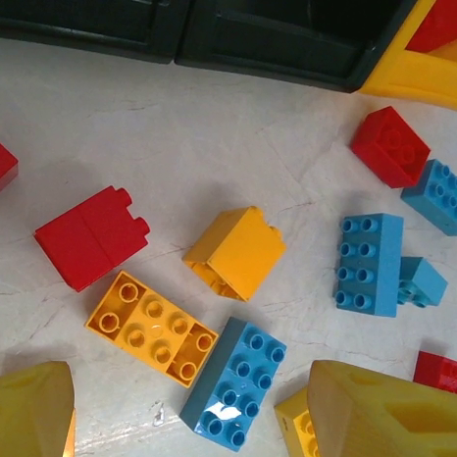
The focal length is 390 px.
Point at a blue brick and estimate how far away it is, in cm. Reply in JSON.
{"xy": [233, 382], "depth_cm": 20.6}
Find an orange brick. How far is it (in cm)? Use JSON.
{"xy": [151, 328], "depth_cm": 18.8}
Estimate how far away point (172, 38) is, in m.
0.177
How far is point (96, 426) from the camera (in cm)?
19.5
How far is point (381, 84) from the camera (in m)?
0.233
